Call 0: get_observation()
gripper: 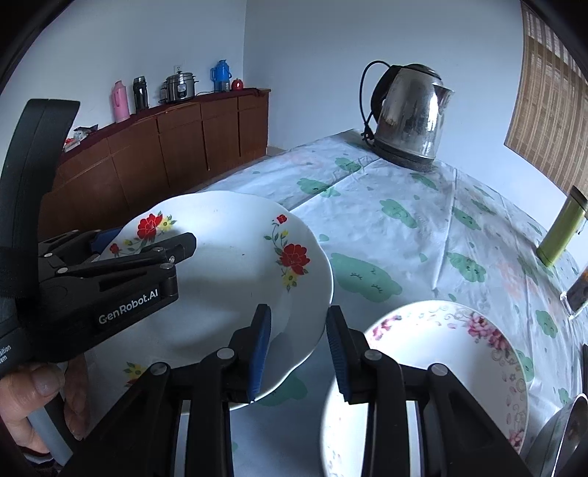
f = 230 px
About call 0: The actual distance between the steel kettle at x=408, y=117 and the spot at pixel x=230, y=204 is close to 436mm.
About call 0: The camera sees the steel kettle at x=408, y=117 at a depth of 378mm.
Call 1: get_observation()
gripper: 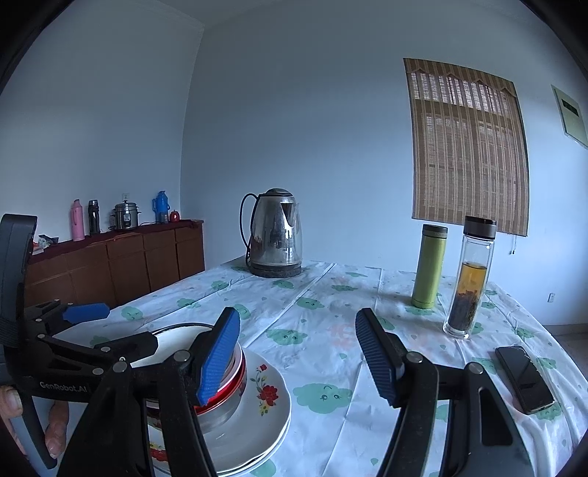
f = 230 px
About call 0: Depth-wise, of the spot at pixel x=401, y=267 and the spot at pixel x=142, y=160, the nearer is the spot at pixel x=401, y=267.
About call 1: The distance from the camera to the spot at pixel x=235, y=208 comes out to 2210mm.
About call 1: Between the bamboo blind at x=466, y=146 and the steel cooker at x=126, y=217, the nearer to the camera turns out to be the bamboo blind.
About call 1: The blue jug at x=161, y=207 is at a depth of 2166mm.
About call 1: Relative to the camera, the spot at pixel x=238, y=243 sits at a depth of 2279mm.
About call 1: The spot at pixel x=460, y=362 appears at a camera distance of 251mm.
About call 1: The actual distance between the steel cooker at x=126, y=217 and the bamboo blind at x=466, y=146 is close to 2954mm.
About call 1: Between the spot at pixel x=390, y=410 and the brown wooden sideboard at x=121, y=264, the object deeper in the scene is the brown wooden sideboard at x=121, y=264.
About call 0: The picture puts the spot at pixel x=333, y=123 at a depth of 1723mm.
